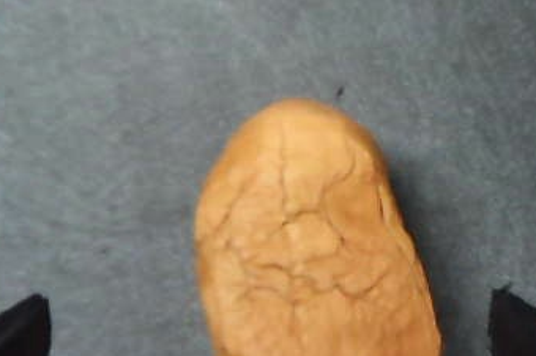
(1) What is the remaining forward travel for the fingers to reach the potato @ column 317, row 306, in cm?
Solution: 2.0 cm
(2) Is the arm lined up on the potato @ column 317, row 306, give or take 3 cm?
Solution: yes
